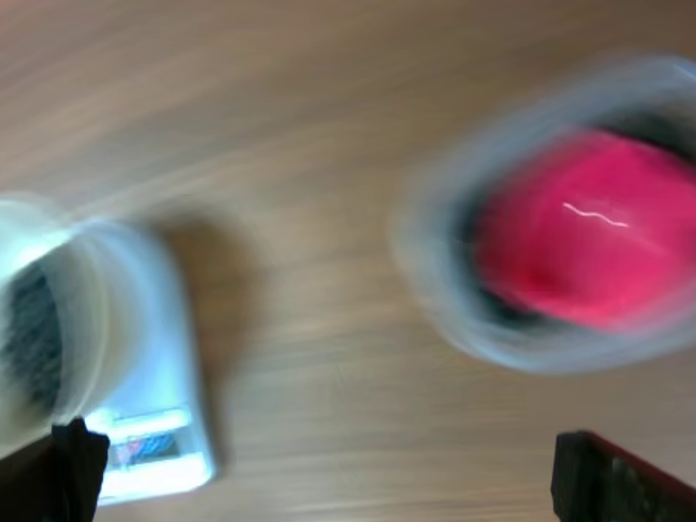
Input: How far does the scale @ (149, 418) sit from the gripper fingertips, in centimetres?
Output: The scale @ (149, 418) is 32 centimetres away.
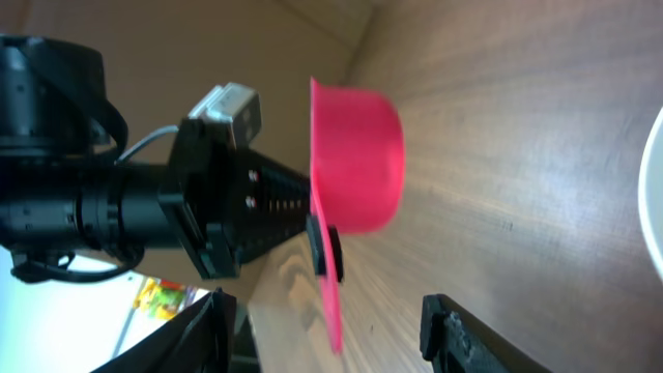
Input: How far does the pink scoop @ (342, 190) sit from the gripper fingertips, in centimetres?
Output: The pink scoop @ (342, 190) is 7 centimetres away.
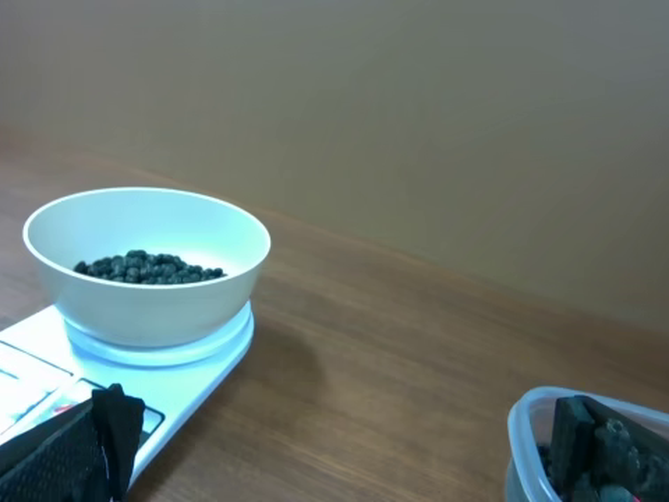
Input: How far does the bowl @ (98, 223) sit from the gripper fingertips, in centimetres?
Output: The bowl @ (98, 223) is 35 centimetres away.
